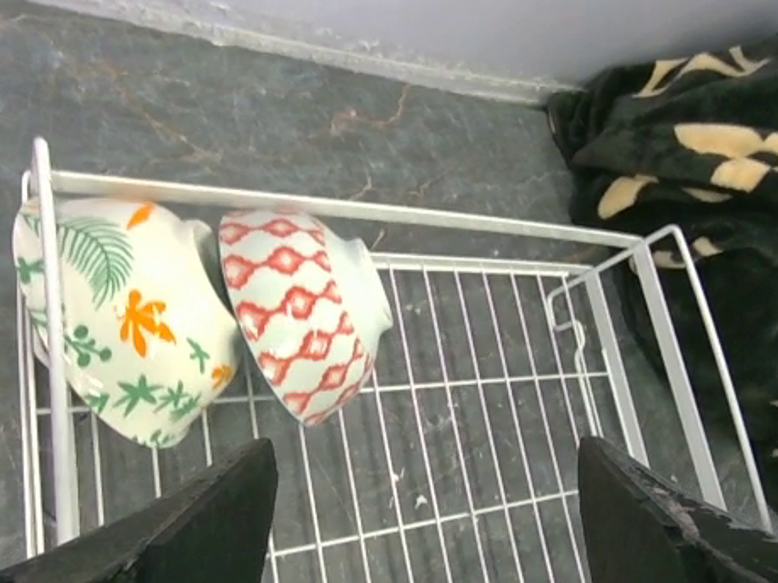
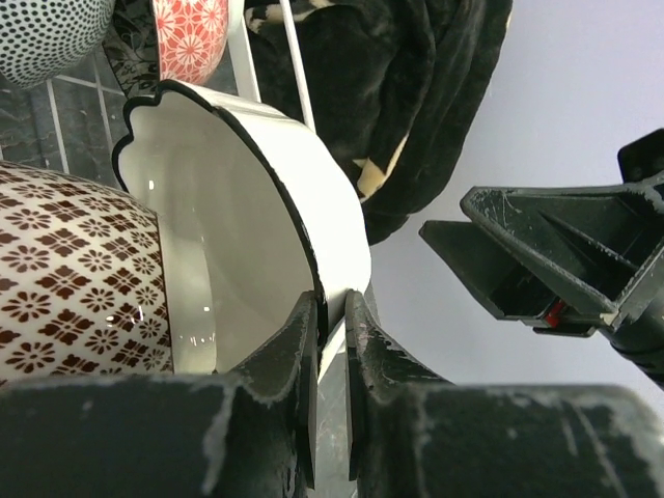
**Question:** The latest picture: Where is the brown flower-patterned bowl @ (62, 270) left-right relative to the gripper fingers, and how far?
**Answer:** Left by 0.069 m

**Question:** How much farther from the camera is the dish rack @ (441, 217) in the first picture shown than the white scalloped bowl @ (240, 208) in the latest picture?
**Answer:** 0.225 m

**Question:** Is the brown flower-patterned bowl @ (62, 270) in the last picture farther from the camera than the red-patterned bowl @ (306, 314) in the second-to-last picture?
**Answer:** Nope

